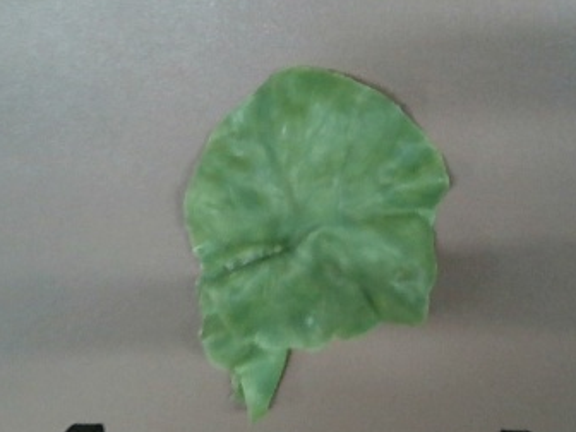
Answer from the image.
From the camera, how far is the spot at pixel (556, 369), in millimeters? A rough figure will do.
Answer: About 282 mm.
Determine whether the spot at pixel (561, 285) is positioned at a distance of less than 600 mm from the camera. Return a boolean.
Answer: True
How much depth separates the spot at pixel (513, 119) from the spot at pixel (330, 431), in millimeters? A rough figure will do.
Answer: About 44 mm.
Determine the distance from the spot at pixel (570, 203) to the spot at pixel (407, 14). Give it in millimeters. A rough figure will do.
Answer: About 101 mm.
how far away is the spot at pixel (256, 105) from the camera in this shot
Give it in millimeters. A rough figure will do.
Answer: About 264 mm.
